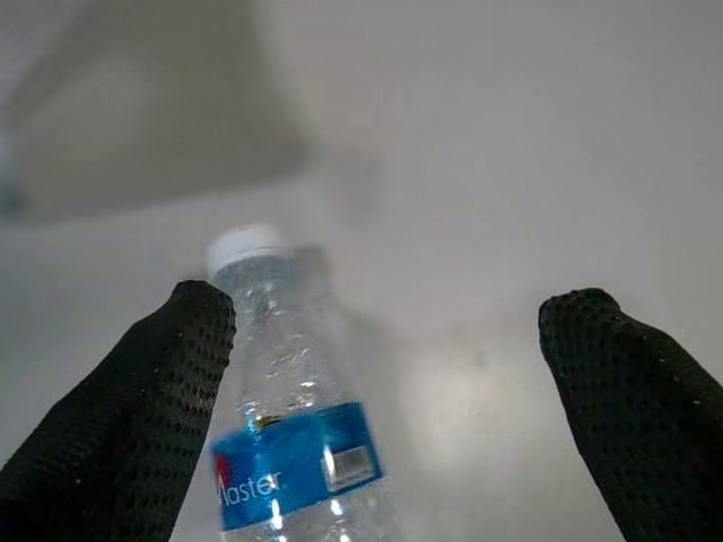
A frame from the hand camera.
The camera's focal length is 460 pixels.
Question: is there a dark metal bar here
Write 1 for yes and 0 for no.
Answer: 0

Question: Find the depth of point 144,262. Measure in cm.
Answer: Roughly 17.8 cm

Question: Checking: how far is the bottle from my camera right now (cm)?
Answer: Roughly 14.1 cm

